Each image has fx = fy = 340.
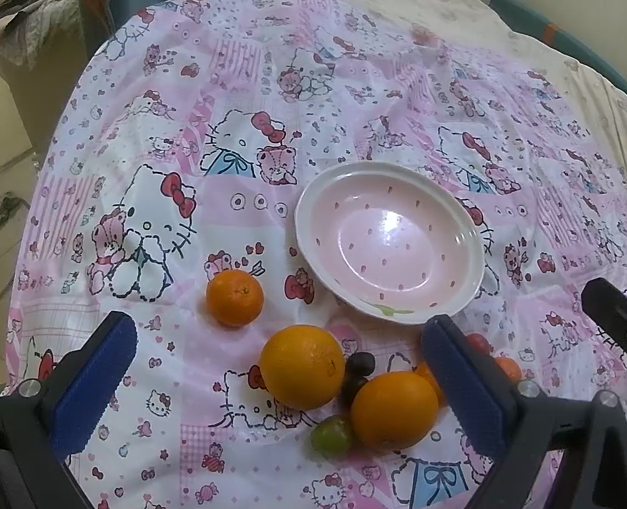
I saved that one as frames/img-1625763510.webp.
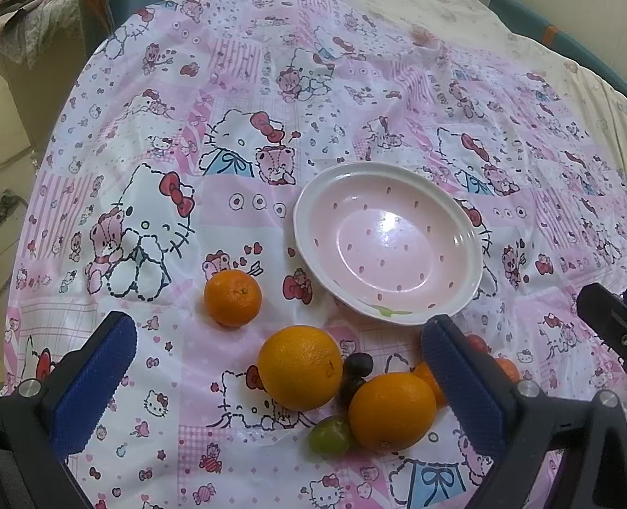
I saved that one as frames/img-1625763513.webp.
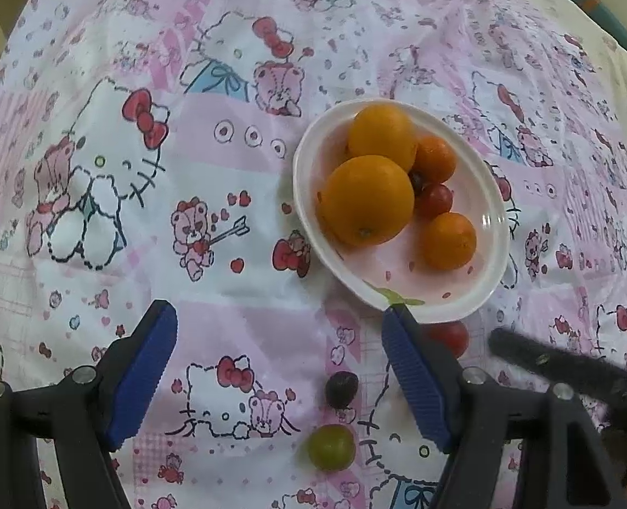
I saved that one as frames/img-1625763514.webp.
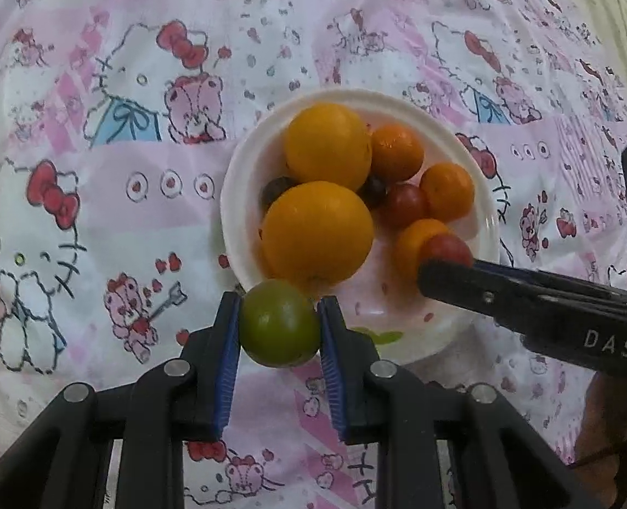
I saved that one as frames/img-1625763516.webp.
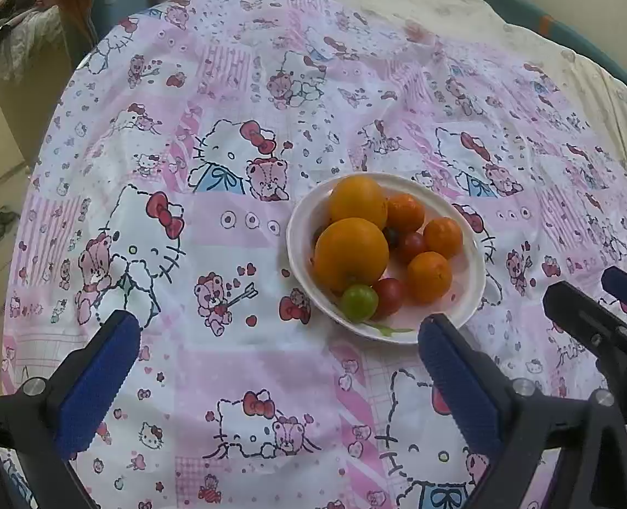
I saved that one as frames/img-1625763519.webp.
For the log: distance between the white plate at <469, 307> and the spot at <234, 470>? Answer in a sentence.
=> Measured point to point, the white plate at <469, 307> and the spot at <234, 470> are 23.3 centimeters apart.
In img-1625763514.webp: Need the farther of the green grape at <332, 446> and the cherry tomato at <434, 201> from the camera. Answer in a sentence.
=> From the camera's viewpoint, the farther of the green grape at <332, 446> and the cherry tomato at <434, 201> is the cherry tomato.
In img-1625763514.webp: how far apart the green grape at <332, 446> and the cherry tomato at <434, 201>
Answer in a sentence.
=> Going straight from the green grape at <332, 446> to the cherry tomato at <434, 201> covers 19.7 centimeters.
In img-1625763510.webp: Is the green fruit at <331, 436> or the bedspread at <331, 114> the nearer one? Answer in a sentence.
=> Of the two, the green fruit at <331, 436> and the bedspread at <331, 114>, the one nearest the camera is the green fruit.
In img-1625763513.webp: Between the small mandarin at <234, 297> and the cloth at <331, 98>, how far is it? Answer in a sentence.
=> Between the cloth at <331, 98> and the small mandarin at <234, 297>, the distance is 33.7 centimeters.
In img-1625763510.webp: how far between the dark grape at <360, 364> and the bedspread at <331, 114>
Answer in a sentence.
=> The real-world distance between the dark grape at <360, 364> and the bedspread at <331, 114> is approximately 31.8 centimeters.
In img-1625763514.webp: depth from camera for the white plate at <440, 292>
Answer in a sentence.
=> Seen from the camera, the white plate at <440, 292> lies at a depth of 24.9 centimeters.
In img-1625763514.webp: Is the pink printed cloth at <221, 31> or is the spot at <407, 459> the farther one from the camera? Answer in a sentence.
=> For the pink printed cloth at <221, 31> versus the spot at <407, 459>, the deeper object is the pink printed cloth at <221, 31>.
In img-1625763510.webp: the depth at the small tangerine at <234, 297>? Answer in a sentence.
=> From the lens, the small tangerine at <234, 297> is about 24.3 centimeters away.
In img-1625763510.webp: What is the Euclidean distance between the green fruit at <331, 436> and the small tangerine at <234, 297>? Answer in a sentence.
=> A string stretched from the green fruit at <331, 436> to the small tangerine at <234, 297> would measure 12.4 centimeters.
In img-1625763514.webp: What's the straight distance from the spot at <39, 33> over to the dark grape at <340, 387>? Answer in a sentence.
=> The real-world distance between the spot at <39, 33> and the dark grape at <340, 387> is approximately 39.9 centimeters.
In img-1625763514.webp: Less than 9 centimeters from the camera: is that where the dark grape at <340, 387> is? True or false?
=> False
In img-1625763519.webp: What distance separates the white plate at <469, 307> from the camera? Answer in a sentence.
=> In camera coordinates, the white plate at <469, 307> has a depth of 28.3 centimeters.
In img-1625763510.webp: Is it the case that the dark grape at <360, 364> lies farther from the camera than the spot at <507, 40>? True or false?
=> False
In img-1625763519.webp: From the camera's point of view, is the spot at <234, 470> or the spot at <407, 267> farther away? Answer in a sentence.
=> Depth comparison of the spot at <407, 267> and the spot at <234, 470>: the farther is the spot at <407, 267>.
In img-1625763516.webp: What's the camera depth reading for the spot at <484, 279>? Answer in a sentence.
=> The photo places the spot at <484, 279> at a depth of 13.4 centimeters.
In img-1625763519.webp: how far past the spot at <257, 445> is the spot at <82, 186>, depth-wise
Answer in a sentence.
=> The additional distance from the camera to the spot at <82, 186>, beyond the spot at <257, 445>, is 8.9 centimeters.
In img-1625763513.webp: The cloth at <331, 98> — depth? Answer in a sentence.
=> The depth at the cloth at <331, 98> is 44.7 centimeters.
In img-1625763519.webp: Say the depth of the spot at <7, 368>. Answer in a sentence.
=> Along the camera's viewing axis, the spot at <7, 368> is 21.0 centimeters out.
